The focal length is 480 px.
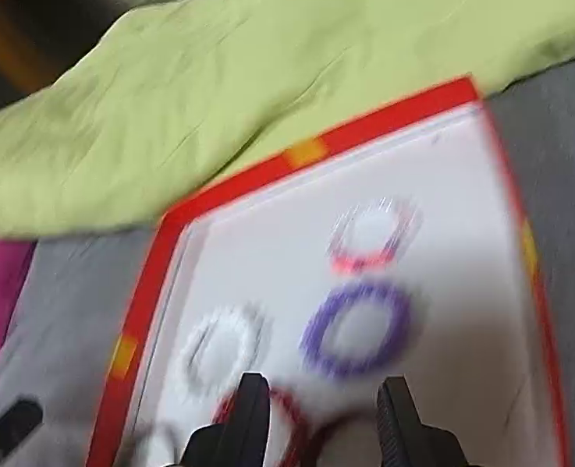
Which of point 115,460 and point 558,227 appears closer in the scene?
point 558,227

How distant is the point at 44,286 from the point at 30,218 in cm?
9.9

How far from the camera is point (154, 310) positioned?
13.85 inches

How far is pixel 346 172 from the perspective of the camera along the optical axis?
1.070 ft

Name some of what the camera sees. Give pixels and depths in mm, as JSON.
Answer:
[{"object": "white floor", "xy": [479, 316], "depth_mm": 204}]

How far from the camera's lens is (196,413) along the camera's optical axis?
0.877 ft

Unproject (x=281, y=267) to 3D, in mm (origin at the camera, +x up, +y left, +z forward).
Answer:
(-21, 4, 306)

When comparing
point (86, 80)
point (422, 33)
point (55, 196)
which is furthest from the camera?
point (86, 80)

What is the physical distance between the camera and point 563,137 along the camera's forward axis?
244 millimetres

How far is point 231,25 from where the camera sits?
1.430 ft

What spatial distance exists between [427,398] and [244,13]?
38.2 cm

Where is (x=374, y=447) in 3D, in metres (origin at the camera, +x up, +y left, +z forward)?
(-0.093, -0.037, 0.192)

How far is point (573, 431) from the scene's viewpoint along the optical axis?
0.153 meters

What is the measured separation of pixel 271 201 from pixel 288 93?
8.7cm

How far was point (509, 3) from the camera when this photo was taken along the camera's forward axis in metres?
0.269

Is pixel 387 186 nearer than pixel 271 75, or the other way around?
pixel 387 186

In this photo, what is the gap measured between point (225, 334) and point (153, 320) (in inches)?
3.11

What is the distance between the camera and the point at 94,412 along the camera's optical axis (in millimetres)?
341
